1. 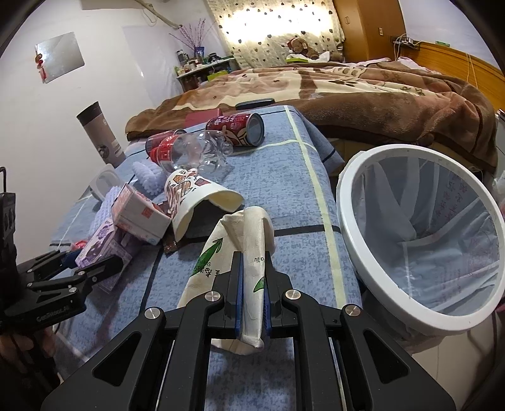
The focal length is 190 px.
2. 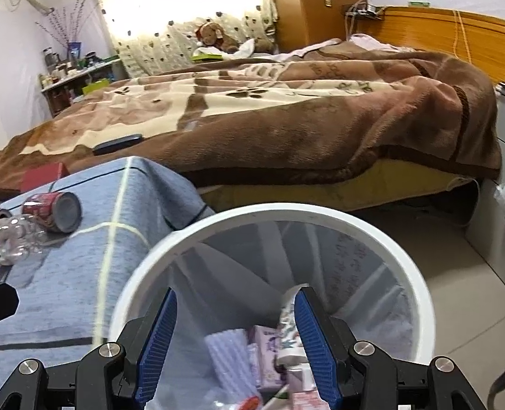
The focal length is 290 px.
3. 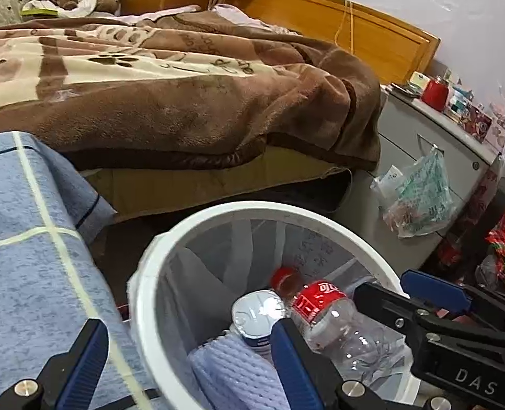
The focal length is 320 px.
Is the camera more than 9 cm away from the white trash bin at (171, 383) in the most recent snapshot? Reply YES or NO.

YES

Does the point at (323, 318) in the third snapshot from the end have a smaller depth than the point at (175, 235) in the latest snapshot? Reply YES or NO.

YES

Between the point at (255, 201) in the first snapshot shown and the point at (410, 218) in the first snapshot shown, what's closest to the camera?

point at (255, 201) in the first snapshot shown

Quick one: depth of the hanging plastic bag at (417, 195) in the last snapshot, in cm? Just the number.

86.0

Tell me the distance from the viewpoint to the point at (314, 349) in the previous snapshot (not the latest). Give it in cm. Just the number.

8.6

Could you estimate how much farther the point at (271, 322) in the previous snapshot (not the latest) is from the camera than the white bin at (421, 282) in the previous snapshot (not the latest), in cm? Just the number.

14.7

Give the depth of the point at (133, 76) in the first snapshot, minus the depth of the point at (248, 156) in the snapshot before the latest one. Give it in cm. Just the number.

64.7

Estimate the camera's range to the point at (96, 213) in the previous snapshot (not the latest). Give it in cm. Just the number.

32.0

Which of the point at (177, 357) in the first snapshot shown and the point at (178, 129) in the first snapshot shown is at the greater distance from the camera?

point at (178, 129) in the first snapshot shown

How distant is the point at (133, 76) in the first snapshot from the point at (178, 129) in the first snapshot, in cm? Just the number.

169.4

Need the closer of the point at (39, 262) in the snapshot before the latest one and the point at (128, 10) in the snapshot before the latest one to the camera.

point at (39, 262) in the snapshot before the latest one

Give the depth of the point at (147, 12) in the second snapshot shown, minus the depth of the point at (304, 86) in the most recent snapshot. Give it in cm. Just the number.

121.0

